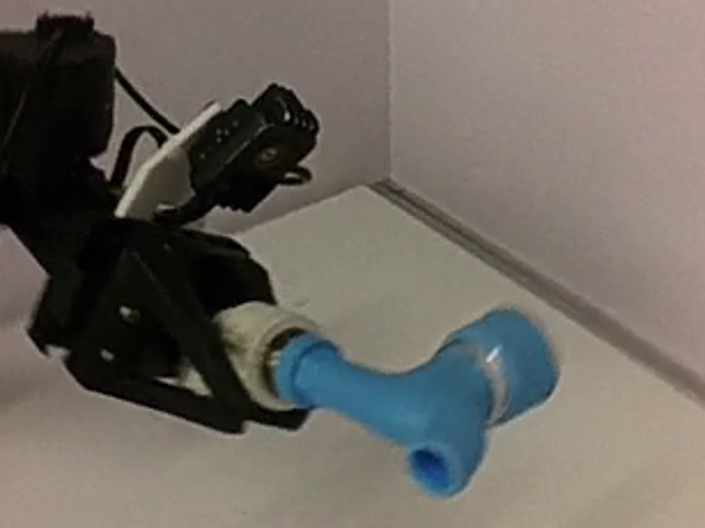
How far from the camera would you say the surface at 327,347 is in centimeters? Round it.

28

Check whether the surface at 249,148 lies at a greater depth than the surface at 175,53. Answer yes or no.

No

Would you say the surface at 237,462 sits under 100 centimetres away from the camera? Answer yes or no.

Yes

Let me know the depth of the surface at 141,274. In centimeters, please. Round it.

30

From the camera, how far is the surface at 260,389 in centimeters? Round it.

29

How far apart, point to point, are the surface at 249,148 and the surface at 327,347 in centimeters? Round it.

9

What's the range from the camera to the surface at 421,418 in centimeters? Round it.

24

